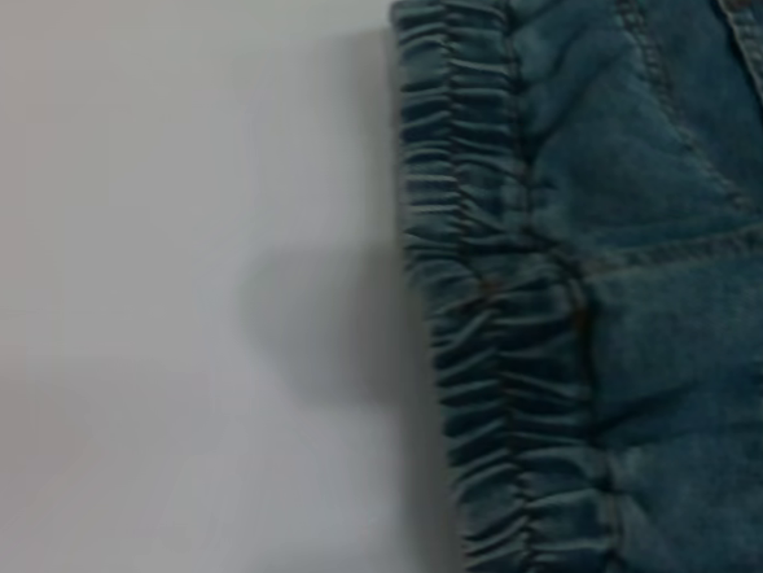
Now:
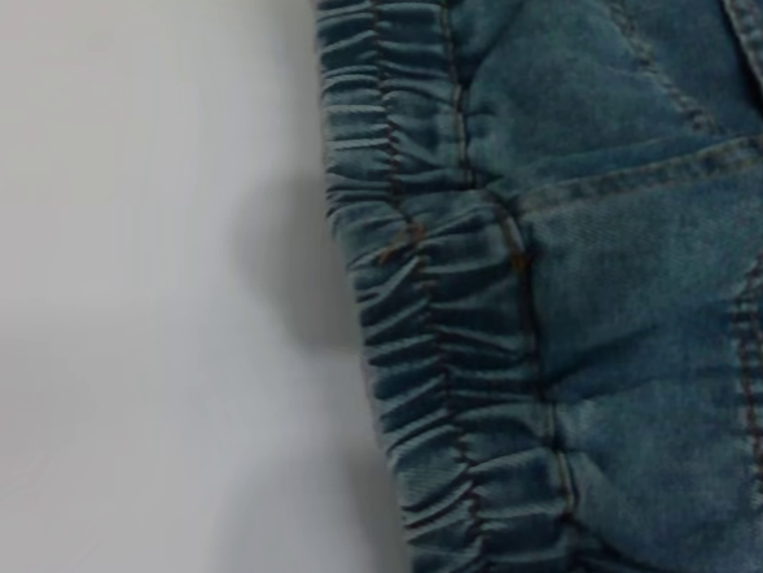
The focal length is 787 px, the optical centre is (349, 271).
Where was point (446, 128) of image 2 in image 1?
[510, 199]
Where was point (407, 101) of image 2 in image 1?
[477, 173]
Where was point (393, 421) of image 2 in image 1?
[459, 457]
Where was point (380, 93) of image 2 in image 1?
[452, 166]
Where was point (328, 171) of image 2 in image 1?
[404, 233]
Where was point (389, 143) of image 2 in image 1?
[459, 209]
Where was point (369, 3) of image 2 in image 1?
[447, 87]
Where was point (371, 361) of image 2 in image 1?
[441, 400]
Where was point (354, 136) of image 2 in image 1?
[428, 202]
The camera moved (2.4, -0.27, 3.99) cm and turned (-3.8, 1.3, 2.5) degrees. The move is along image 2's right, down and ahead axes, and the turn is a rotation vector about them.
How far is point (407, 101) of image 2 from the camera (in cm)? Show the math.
Same point in image 1: (477, 173)
Lens distortion: small
Corrected for the turn = (477, 173) rotated by (3.8, -1.3, -2.5) degrees = (454, 115)
Disparity in x = 454 − 407 = 47 px
Pixels from centre = 454 − 349 = 105 px
Depth = (focal length × move right − pixels from centre × move ahead) ÷ disparity = (787 × 2.4 − 105 × 3.99) ÷ 47 = (1888.8 − 418.95) ÷ 47 = 1469.85 ÷ 47 = 31.3 cm
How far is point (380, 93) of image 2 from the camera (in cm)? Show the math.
Same point in image 1: (452, 166)
Lens distortion: small
Corrected for the turn = (452, 166) rotated by (3.8, -1.3, -2.5) degrees = (429, 109)
Disparity in x = 429 − 380 = 49 px
Pixels from centre = 429 − 349 = 80 px
Depth = (focal length × move right − pixels from centre × move ahead) ÷ disparity = (787 × 2.4 − 80 × 3.99) ÷ 49 = (1888.8 − 319.2) ÷ 49 = 1569.6 ÷ 49 = 32.0 cm
